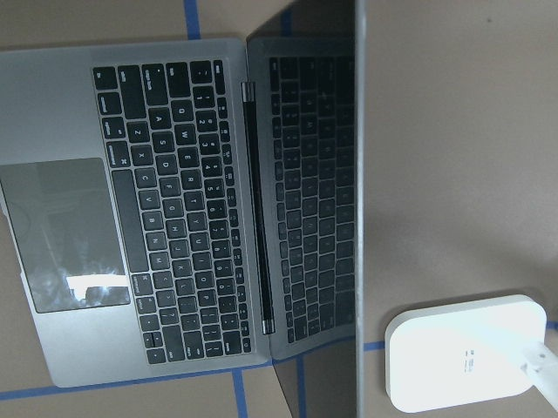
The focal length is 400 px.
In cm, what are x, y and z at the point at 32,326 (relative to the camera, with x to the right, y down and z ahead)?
(-22.7, 10.8, 37.2)

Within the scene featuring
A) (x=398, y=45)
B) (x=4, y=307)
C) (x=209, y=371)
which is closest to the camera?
(x=398, y=45)

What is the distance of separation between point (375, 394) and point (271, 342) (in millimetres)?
120

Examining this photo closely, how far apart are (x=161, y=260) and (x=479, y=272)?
0.32 meters

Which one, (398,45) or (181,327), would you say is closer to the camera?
(398,45)

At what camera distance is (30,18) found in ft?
1.01

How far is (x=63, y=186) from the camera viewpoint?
0.33 m

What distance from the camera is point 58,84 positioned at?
31.7 centimetres

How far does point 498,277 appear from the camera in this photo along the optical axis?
43.0cm

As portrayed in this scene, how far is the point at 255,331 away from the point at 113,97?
249mm

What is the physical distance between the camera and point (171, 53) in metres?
0.32

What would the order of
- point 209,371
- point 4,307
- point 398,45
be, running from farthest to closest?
point 209,371 → point 4,307 → point 398,45

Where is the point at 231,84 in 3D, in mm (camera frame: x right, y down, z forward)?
(-39, -103, 332)

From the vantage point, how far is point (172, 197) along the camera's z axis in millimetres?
348

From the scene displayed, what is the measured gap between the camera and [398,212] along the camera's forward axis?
38.5 cm

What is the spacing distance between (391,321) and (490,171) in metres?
0.18

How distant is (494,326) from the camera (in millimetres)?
410

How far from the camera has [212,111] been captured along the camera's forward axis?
33.4 centimetres

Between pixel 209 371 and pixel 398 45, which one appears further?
pixel 209 371

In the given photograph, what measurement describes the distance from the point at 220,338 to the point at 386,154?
0.24 metres

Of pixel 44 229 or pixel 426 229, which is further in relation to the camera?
pixel 426 229

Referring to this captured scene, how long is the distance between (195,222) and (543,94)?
0.34m

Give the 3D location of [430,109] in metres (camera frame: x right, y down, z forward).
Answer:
(0.134, -0.090, 0.360)
